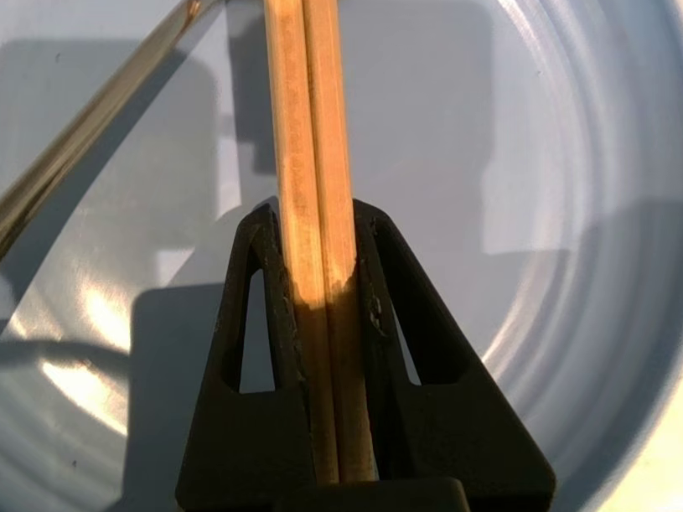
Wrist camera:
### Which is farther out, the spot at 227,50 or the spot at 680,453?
the spot at 680,453

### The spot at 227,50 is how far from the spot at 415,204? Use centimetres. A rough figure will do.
roughly 7 cm

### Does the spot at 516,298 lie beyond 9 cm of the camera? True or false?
true

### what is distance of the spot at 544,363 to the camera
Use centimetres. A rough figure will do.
roughly 17 cm

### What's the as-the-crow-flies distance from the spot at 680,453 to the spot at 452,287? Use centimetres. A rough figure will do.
roughly 9 cm

